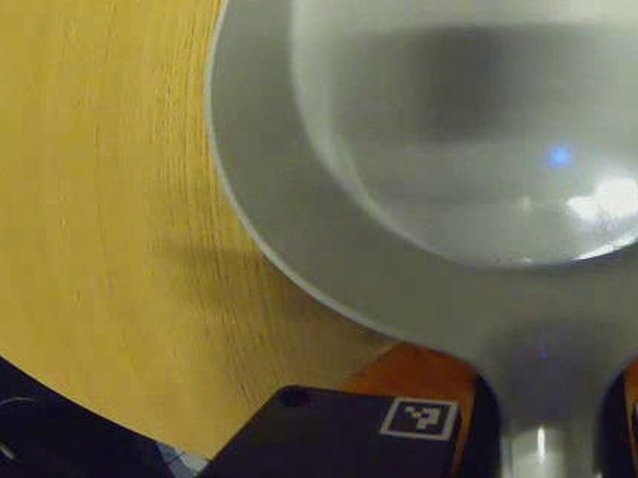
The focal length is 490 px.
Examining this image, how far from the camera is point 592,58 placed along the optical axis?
0.111 metres

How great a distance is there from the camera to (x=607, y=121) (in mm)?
115

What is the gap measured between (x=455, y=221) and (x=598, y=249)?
4.4cm

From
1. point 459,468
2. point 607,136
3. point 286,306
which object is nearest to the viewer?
point 459,468

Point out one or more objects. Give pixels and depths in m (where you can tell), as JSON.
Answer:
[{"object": "dustpan", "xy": [532, 91], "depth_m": 0.121}, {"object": "wood tabletop", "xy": [85, 180]}]

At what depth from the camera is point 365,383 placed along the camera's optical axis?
0.364ft

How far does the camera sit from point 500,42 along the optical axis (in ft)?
0.395

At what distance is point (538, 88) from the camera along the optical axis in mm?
120

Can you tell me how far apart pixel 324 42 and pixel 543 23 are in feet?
0.227

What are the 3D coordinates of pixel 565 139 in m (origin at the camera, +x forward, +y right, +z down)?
(0.121, 0.071, -0.032)

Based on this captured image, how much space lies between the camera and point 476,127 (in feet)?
0.428

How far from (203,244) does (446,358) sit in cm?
10.4

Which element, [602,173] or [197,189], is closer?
[602,173]

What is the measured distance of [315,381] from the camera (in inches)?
7.07

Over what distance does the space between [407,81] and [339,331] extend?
9.9cm

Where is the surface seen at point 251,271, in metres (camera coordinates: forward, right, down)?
(0.176, -0.026, 0.014)

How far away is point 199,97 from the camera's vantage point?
169 mm
